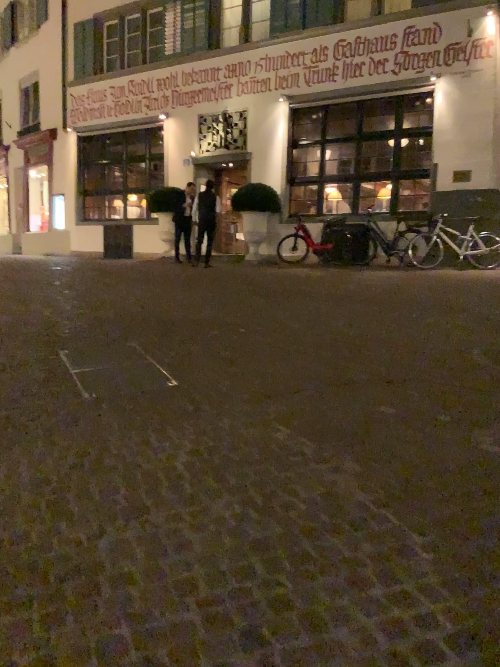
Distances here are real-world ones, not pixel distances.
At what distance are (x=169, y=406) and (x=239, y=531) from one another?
4.74 ft

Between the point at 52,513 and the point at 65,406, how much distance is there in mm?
1278

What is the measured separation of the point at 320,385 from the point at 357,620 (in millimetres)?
2271

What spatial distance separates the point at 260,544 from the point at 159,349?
9.59 feet

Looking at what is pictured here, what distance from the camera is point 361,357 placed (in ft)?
15.2

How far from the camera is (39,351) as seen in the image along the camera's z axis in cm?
472

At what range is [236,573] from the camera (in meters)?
2.00

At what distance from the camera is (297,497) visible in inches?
98.2

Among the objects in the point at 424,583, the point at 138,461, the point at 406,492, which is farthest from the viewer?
the point at 138,461

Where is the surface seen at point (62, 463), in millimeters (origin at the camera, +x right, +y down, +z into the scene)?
(-936, 691, 2785)

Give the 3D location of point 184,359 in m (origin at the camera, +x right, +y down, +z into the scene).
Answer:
(-0.53, 0.28, 4.59)

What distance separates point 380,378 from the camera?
4.14 m

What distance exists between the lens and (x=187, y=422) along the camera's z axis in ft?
10.9

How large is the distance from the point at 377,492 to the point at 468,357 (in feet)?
7.83

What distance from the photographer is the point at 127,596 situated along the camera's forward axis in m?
1.87

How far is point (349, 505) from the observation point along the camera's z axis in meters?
2.44

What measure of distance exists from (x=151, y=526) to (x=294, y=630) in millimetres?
771

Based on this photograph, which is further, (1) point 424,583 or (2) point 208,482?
(2) point 208,482

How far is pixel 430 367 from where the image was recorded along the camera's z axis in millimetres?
4332

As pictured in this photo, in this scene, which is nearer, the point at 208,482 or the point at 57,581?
the point at 57,581

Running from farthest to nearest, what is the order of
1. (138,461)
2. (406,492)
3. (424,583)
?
1. (138,461)
2. (406,492)
3. (424,583)

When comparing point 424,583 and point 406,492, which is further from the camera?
point 406,492

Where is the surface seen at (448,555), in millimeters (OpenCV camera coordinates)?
(753, 866, 2100)
